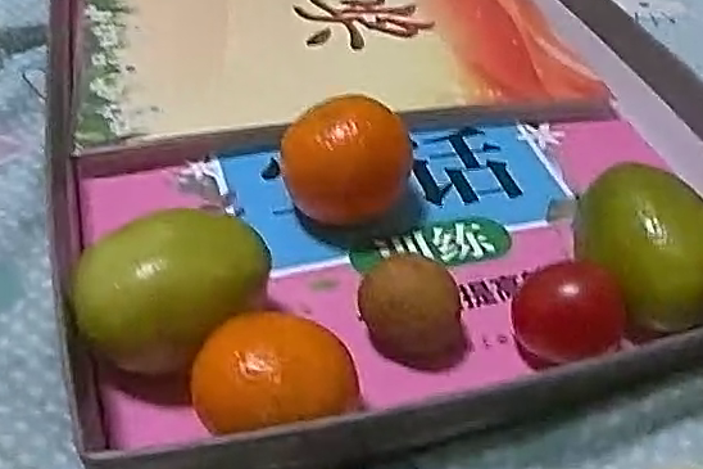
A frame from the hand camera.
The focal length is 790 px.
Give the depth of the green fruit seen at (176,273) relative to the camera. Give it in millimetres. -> Roughly 181 millimetres from the viewpoint.
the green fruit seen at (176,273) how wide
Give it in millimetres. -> About 47 millimetres, judging by the image.
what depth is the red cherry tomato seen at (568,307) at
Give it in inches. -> 7.9 inches from the camera.
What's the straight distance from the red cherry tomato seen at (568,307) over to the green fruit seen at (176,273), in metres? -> They're about 0.099 metres apart.
